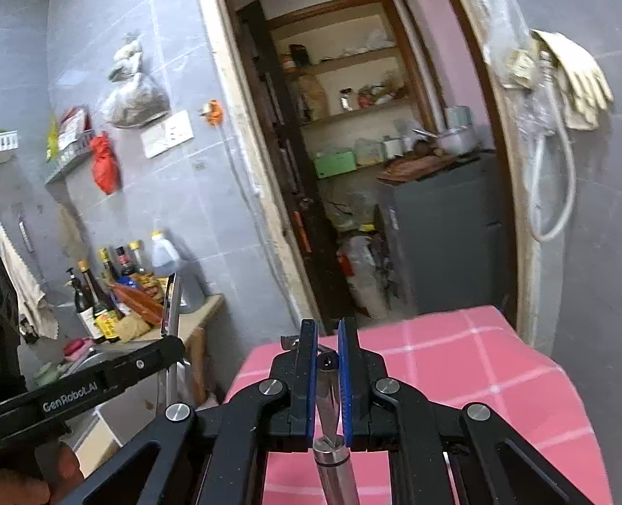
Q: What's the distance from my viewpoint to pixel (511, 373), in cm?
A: 29.8 cm
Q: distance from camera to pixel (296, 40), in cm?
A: 174.1 cm
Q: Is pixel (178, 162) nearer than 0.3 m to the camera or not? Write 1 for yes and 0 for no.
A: 0
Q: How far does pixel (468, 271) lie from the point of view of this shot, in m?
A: 1.150 m
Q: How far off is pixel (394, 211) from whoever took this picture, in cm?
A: 116.3 cm
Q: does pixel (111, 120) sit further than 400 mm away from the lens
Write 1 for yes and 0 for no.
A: 1
